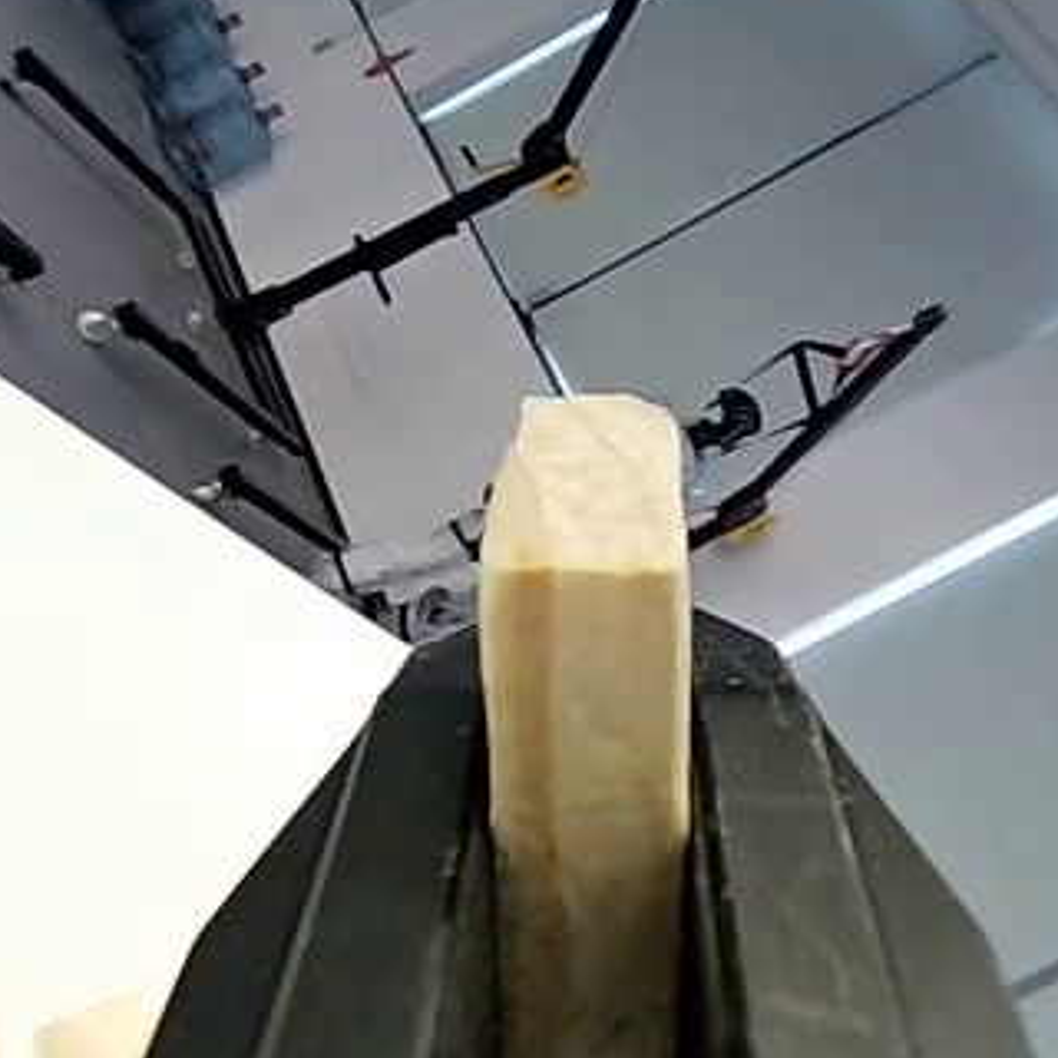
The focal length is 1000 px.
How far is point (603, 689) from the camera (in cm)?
6.4
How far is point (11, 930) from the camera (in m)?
0.323
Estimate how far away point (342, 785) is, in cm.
7.0
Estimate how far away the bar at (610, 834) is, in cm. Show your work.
Actual span ~ 1.3 cm
Edge pixels: (490, 834), (686, 834)
Span in the image = 686 - 490 = 196 px
Distance from the camera = focal length * actual span / span in the image = 1000 * 1.3 / 196 = 6.6 cm
